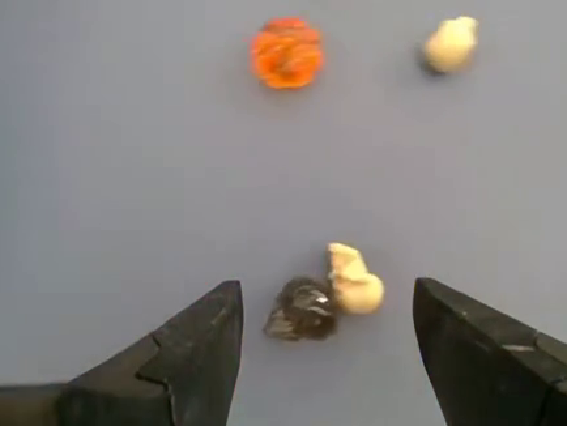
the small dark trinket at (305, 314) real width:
20 millimetres
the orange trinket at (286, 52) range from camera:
144 millimetres
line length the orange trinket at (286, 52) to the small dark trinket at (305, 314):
87 millimetres
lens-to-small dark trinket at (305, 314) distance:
131 millimetres
